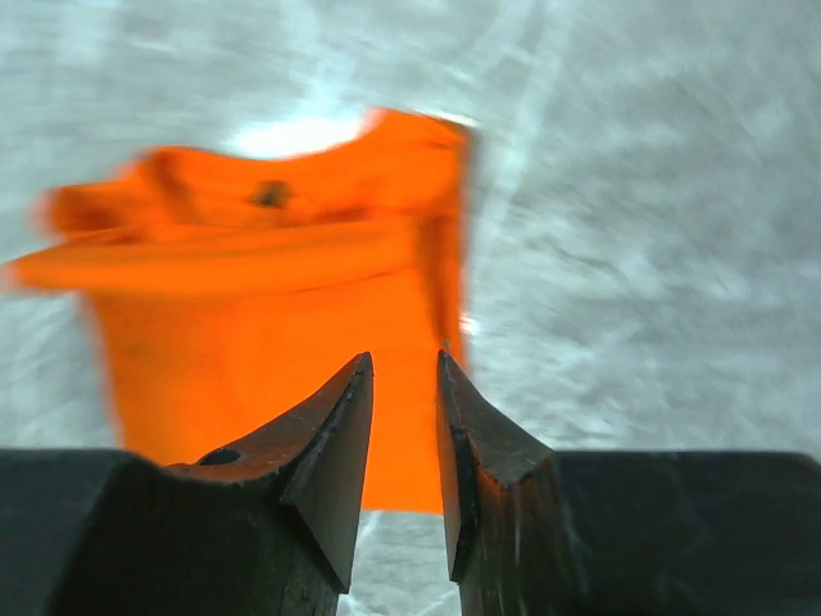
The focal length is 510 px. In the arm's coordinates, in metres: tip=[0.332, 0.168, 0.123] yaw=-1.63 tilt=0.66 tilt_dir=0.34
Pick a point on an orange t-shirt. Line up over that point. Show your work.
Orange t-shirt: at (258, 308)
Where the gripper would land: (478, 281)
Gap right in the picture ~ -0.118 m
Gap up in the picture ~ -0.018 m
Picture right, in the arm's axes = (cos(yaw), sin(yaw)) = (cos(-1.63), sin(-1.63)) = (-0.059, -0.998)
Picture up, in the arm's axes = (-sin(yaw), cos(yaw)) = (0.998, -0.059)
Move = gap right * picture right + gap up * picture up = -0.118 * (-0.059, -0.998) + (-0.018) * (0.998, -0.059) = (-0.011, 0.119) m
Target = tip + move = (0.332, 0.168) + (-0.011, 0.119) = (0.321, 0.287) m
Length of the move = sqrt((-0.011)**2 + 0.119**2) = 0.120 m
Lined up already (within 0.02 m)? 0.120 >= 0.02, so no
